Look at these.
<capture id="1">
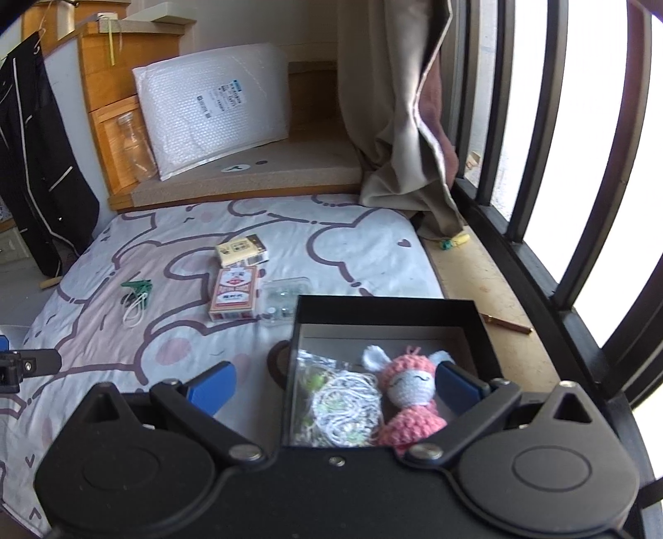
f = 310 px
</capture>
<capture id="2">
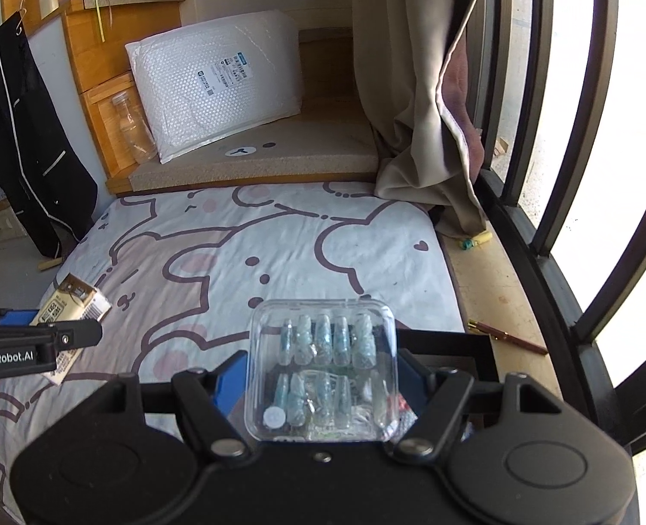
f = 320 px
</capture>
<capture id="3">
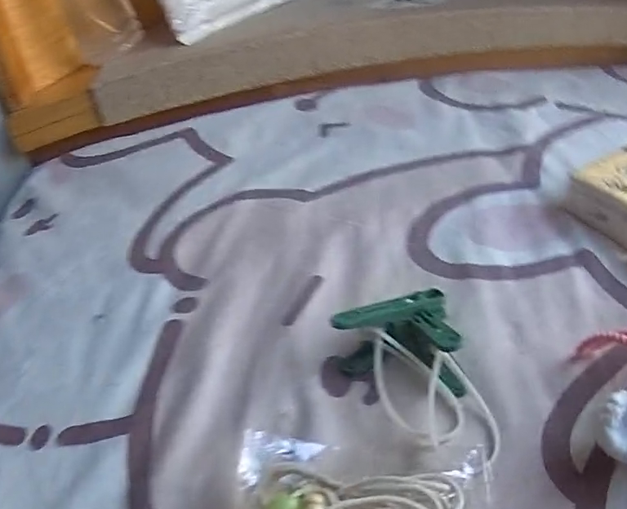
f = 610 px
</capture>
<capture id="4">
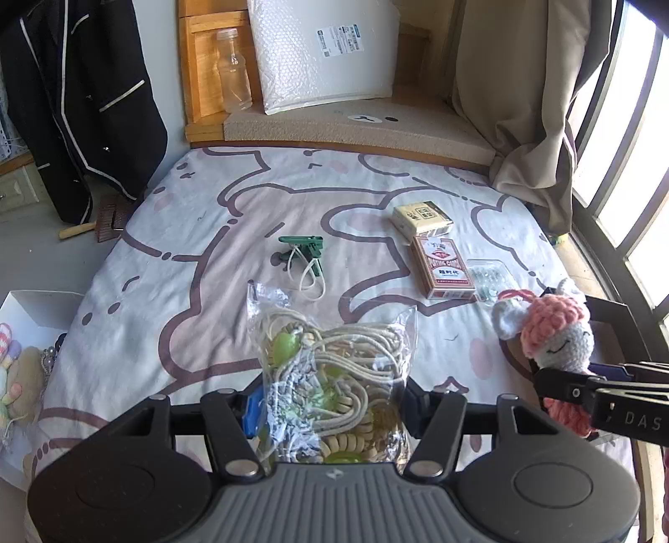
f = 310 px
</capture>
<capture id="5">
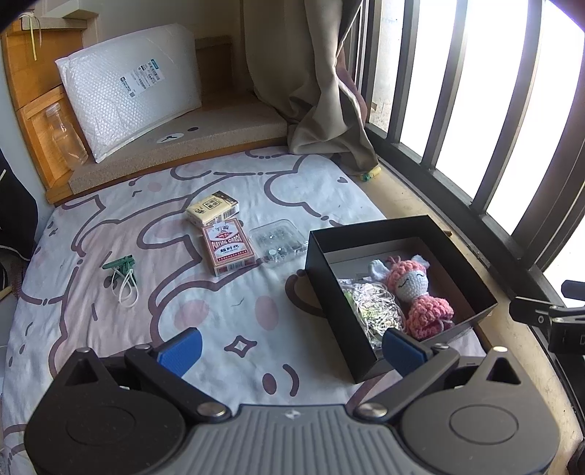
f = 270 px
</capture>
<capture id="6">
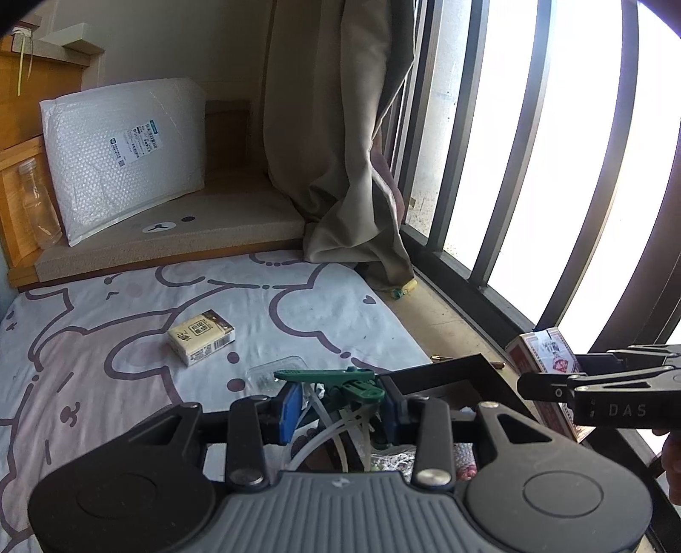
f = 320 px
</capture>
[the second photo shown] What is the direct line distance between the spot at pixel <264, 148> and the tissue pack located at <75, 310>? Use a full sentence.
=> The vector from the spot at pixel <264, 148> to the tissue pack located at <75, 310> has a length of 54.0 cm.
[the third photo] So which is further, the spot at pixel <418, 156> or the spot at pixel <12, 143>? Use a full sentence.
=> Of the spot at pixel <418, 156> and the spot at pixel <12, 143>, the one with the larger depth is the spot at pixel <12, 143>.
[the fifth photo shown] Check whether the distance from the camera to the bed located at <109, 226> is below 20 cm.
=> no
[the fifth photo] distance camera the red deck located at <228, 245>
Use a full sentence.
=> The distance between the camera and the red deck located at <228, 245> comes out to 37.8 cm.
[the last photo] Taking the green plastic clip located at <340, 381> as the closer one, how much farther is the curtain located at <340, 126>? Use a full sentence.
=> The curtain located at <340, 126> is more remote from the camera than the green plastic clip located at <340, 381> by 38.3 cm.
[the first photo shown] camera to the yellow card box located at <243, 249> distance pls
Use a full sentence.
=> The yellow card box located at <243, 249> appears at a camera distance of 45.6 cm.
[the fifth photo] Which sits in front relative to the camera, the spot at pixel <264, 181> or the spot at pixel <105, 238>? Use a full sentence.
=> Depth-wise, of the spot at pixel <264, 181> and the spot at pixel <105, 238>, the nearer is the spot at pixel <105, 238>.
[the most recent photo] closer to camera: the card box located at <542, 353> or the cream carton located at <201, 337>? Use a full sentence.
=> For the card box located at <542, 353> versus the cream carton located at <201, 337>, closer to the camera is the card box.
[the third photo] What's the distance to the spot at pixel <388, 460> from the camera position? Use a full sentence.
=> The picture puts the spot at pixel <388, 460> at a depth of 22.0 cm.
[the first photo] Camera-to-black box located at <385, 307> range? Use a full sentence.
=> The estimated depth of the black box located at <385, 307> from the camera is 33.0 cm.
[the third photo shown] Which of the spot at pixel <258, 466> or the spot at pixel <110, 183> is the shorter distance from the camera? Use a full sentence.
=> Comparing the spot at pixel <258, 466> with the spot at pixel <110, 183>, the nearer to the camera is the spot at pixel <258, 466>.
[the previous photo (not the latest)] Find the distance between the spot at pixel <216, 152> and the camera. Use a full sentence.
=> From the lens, the spot at pixel <216, 152> is about 58.5 cm away.
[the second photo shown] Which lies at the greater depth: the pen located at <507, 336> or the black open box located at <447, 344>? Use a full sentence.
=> Between the pen located at <507, 336> and the black open box located at <447, 344>, the greater distance from the camera belongs to the pen.
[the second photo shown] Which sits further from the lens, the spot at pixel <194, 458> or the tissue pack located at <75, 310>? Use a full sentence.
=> Of the tissue pack located at <75, 310> and the spot at pixel <194, 458>, the more distant from the viewpoint is the tissue pack located at <75, 310>.
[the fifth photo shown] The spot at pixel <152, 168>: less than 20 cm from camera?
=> no
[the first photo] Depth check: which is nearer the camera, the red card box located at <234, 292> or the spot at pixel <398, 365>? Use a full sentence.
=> Depth-wise, of the red card box located at <234, 292> and the spot at pixel <398, 365>, the nearer is the spot at pixel <398, 365>.
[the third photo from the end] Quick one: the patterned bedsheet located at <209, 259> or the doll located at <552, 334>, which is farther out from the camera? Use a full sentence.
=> Of the two, the doll located at <552, 334> and the patterned bedsheet located at <209, 259>, the farther is the patterned bedsheet.
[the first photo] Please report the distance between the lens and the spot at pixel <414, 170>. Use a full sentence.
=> Seen from the camera, the spot at pixel <414, 170> lies at a depth of 53.5 cm.
